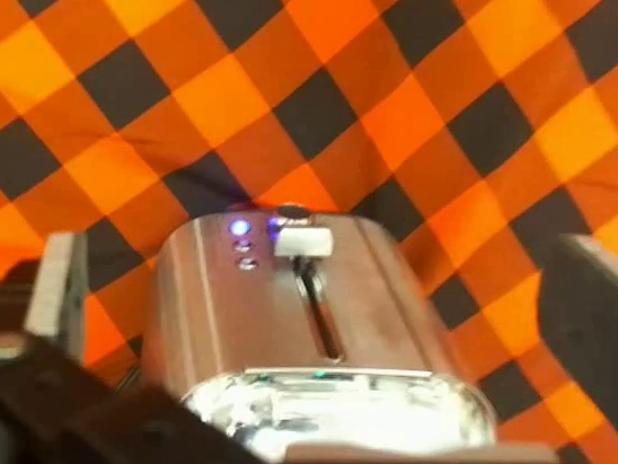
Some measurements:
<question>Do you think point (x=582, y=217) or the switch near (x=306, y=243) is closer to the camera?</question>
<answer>The switch near (x=306, y=243), I think.</answer>
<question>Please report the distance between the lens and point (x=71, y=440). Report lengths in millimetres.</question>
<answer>About 92 millimetres.</answer>
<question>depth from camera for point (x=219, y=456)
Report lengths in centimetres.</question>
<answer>About 9.0 centimetres.</answer>
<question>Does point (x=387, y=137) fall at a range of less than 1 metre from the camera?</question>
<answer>Yes</answer>
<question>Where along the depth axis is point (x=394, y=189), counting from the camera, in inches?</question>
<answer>About 21.3 inches from the camera.</answer>
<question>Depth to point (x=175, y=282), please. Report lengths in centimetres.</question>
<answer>45.9 centimetres.</answer>
